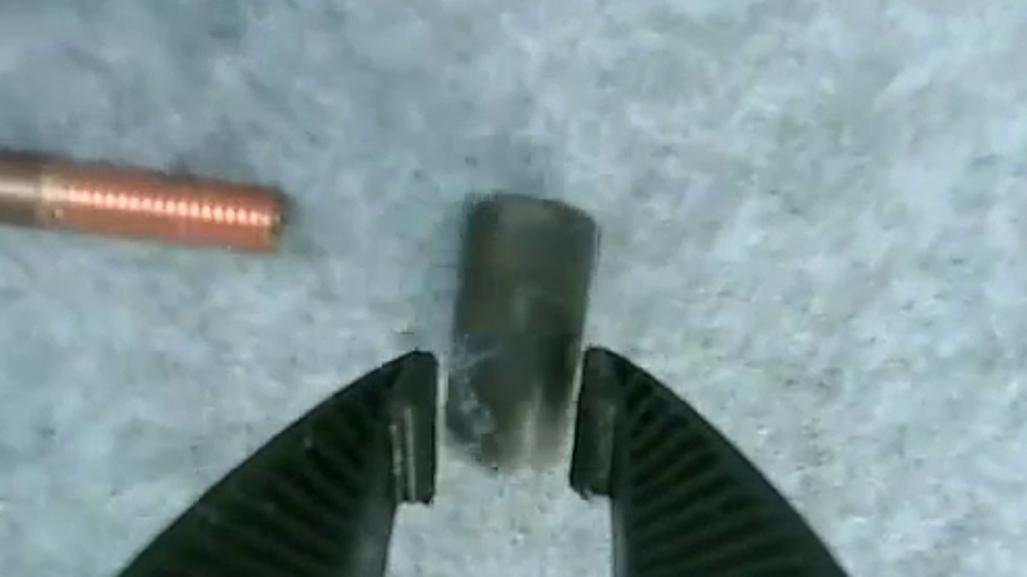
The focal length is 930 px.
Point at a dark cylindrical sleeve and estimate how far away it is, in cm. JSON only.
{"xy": [521, 326], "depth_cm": 12.2}
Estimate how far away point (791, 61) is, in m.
0.121
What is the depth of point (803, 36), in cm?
11.9
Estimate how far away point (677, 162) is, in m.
0.128
